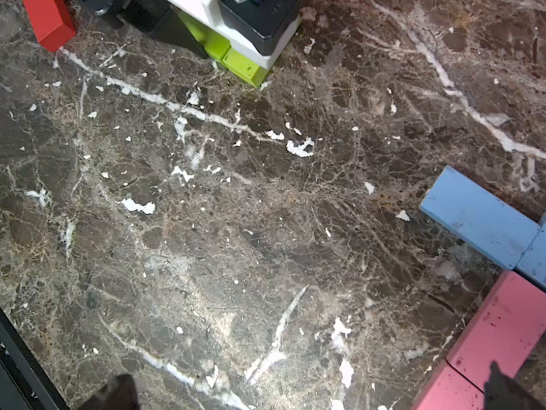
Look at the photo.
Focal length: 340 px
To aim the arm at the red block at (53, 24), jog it 23 cm to the left and 8 cm up.
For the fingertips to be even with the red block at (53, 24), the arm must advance 28 cm.
